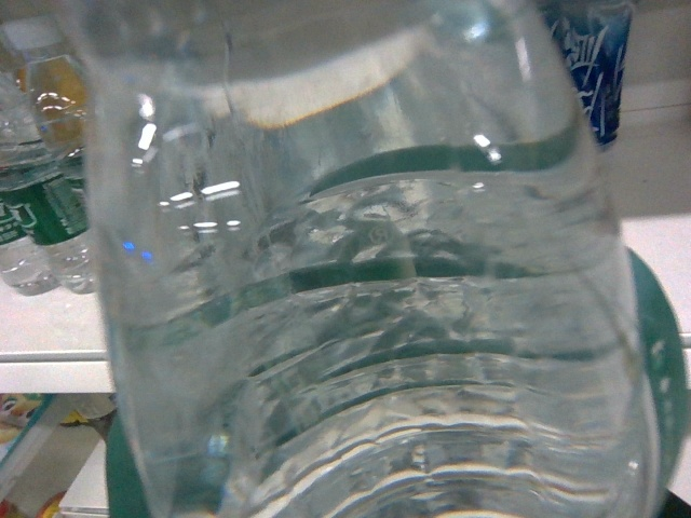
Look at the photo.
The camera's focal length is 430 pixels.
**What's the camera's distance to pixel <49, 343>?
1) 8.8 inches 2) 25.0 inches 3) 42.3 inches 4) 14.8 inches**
4

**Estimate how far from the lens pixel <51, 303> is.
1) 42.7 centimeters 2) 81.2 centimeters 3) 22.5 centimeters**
1

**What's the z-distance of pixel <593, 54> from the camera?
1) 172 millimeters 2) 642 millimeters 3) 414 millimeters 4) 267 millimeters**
3

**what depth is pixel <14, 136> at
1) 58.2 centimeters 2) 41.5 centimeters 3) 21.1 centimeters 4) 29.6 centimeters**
4

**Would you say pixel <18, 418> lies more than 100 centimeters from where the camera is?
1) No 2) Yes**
1

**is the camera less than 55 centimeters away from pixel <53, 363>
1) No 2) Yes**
2

